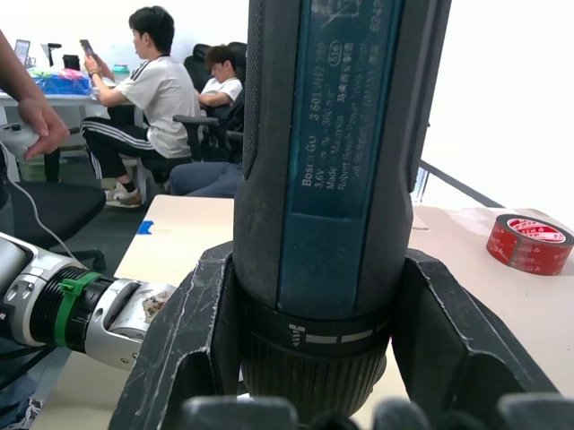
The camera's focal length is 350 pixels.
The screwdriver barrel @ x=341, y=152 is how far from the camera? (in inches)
About 2.3 in from the camera.
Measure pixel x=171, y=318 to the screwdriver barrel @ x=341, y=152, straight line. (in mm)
41 mm
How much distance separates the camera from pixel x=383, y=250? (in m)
I'd say 0.067 m.
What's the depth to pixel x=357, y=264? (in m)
Its depth is about 0.065 m.
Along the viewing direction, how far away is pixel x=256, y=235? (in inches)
That's 2.6 in.
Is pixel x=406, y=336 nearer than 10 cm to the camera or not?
yes
